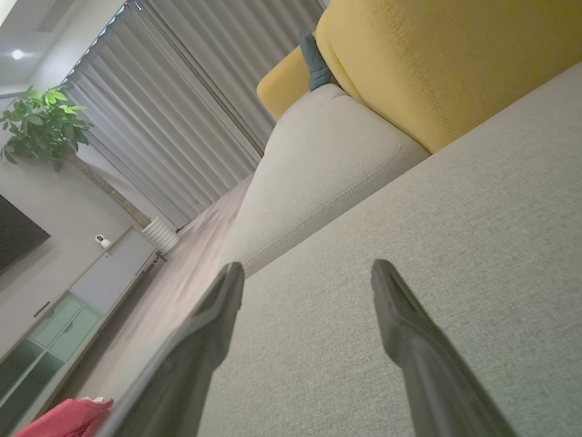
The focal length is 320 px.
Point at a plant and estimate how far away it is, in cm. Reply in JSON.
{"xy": [42, 124], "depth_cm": 278.1}
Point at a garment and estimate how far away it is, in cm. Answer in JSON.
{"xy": [62, 426], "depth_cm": 43.4}
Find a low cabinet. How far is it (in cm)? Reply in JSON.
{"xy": [52, 323], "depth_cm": 206.6}
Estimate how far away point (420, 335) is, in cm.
7.7
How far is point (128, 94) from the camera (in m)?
3.537
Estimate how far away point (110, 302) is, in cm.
250.9
